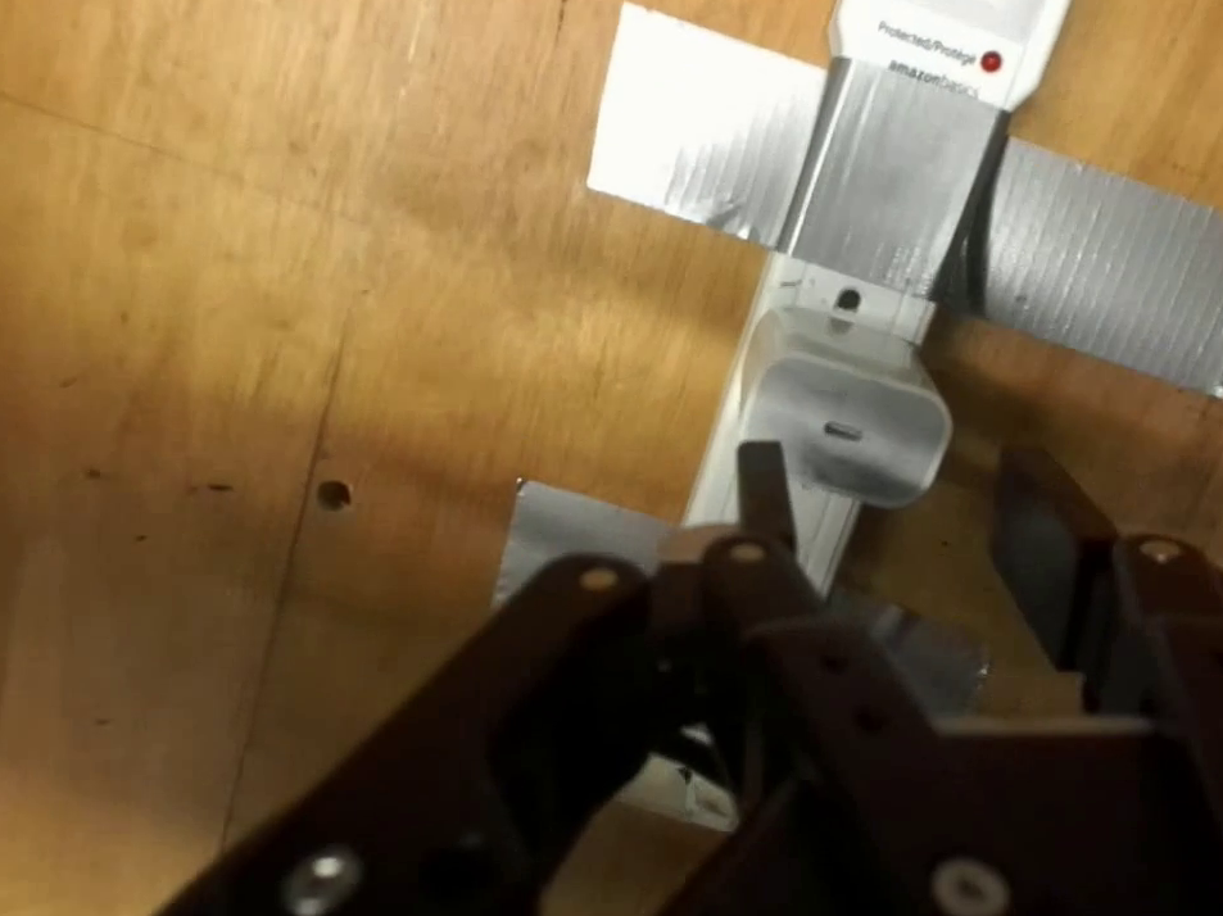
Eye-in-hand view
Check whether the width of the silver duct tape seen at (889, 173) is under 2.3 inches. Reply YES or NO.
YES

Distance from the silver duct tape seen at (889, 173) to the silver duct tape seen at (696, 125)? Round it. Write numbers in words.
two inches

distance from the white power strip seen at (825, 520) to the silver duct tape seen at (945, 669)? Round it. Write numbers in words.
three inches

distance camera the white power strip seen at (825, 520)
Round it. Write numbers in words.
ten inches

